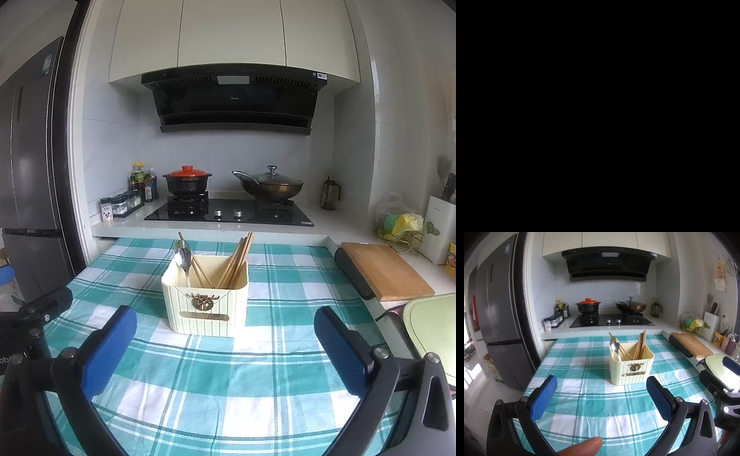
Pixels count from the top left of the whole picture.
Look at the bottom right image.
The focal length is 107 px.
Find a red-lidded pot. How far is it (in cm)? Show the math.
Location: (588, 305)
Edge pixels: (577, 306), (599, 305)
Apparent size = sqrt((599 - 577)^2 + (306 - 305)^2) = 22 px
Real size: about 20.1 cm
Depth = focal length * real size / apparent size = 107 * 20.1 / 22 = 97.8 cm
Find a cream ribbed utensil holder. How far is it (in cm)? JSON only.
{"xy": [632, 369], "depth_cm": 36.7}
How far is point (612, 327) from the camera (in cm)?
84.4
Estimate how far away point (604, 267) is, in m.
0.897
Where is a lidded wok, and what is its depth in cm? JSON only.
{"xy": [630, 305], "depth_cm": 86.4}
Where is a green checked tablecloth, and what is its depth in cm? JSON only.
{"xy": [584, 401], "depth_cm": 34.7}
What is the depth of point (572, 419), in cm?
28.0
